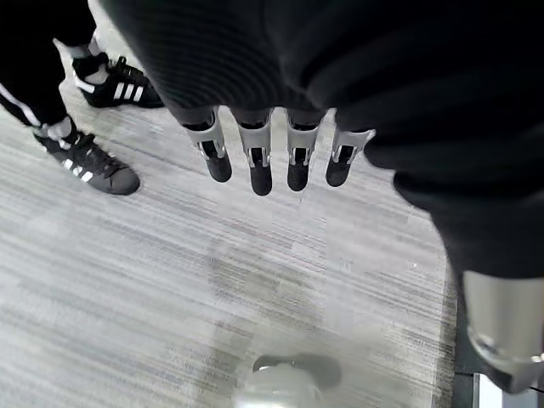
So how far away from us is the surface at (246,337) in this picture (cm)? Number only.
52.8
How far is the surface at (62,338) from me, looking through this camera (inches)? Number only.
20.2
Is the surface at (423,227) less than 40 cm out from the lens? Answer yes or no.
no
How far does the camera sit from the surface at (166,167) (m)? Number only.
0.657
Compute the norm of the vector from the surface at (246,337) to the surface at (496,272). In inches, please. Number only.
20.6
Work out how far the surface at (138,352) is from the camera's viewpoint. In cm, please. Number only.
51.2
